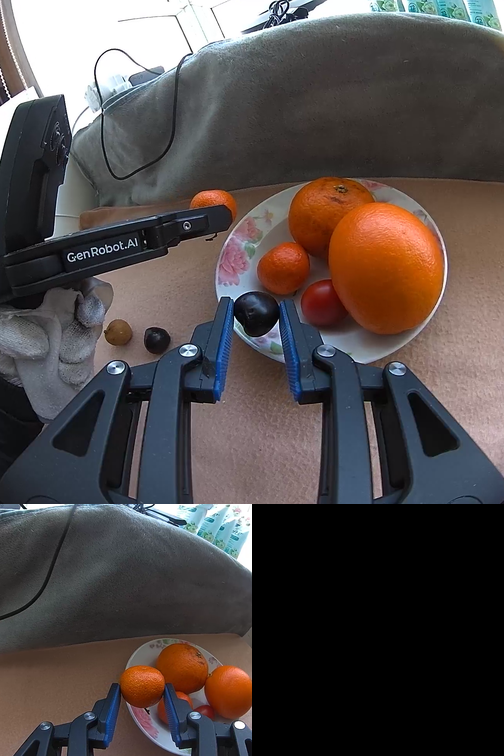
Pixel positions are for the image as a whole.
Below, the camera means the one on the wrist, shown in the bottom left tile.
**depth from camera for the mandarin at [142, 685]**
10.6 cm

**Can you estimate how wide the mandarin at [142, 685] actually is?**
3.5 cm

**Estimate how far from the lens the grey blanket at [96, 571] is.**
13.0 cm

**How far away from the viewer does the flowered plate at [145, 654] sit?**
20.7 cm

